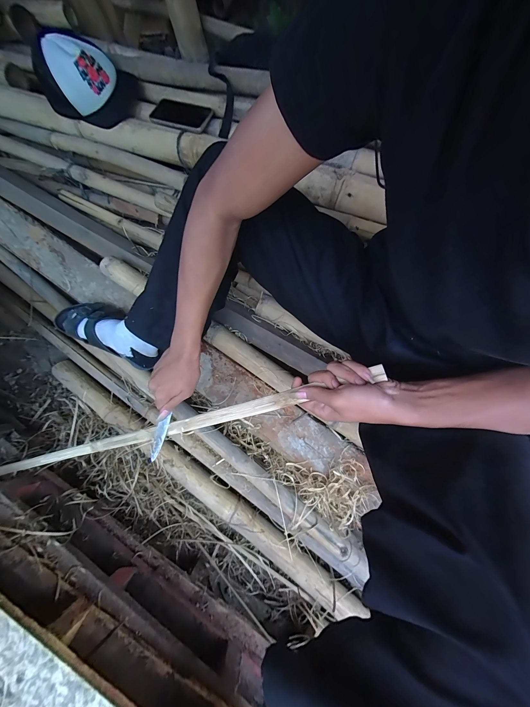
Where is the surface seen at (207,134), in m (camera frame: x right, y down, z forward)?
(-0.144, -0.553, 0.620)

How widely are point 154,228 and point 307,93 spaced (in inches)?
24.58

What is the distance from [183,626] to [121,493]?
346 mm

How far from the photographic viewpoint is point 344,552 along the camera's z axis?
49.7 cm

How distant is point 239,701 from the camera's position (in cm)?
43.9

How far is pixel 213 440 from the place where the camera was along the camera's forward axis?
560 mm

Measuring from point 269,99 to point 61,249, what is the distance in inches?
27.62

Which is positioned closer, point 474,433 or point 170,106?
point 474,433

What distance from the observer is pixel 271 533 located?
2.130 feet

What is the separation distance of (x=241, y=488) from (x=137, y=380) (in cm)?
37.1

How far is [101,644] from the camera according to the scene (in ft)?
1.443

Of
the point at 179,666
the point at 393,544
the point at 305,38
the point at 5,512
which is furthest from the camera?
the point at 5,512

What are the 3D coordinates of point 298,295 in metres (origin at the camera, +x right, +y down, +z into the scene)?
(0.065, -0.113, 0.475)

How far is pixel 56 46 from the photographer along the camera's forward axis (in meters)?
0.570

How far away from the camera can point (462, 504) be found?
20.7 centimetres

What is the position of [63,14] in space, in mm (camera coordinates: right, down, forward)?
(-571, -959, 694)

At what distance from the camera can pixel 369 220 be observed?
0.589m

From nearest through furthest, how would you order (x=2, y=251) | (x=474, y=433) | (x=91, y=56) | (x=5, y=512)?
(x=474, y=433)
(x=5, y=512)
(x=91, y=56)
(x=2, y=251)

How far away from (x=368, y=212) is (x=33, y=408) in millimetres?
1154

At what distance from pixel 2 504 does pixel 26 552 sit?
11.8 centimetres

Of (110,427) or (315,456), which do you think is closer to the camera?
(315,456)

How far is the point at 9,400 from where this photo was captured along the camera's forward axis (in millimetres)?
820

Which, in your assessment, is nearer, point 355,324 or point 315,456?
point 355,324
